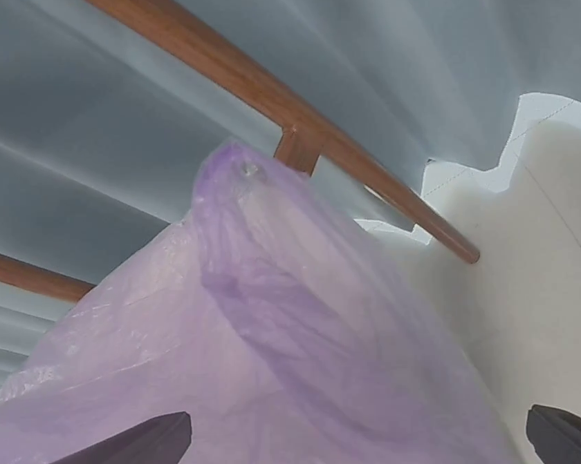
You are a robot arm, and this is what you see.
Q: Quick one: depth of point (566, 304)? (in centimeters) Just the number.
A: 38.4
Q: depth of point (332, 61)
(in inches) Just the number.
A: 16.1
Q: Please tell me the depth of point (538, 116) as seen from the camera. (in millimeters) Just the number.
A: 494
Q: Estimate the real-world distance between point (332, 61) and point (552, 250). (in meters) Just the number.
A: 0.395
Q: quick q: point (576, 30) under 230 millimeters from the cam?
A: no
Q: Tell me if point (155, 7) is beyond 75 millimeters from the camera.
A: yes
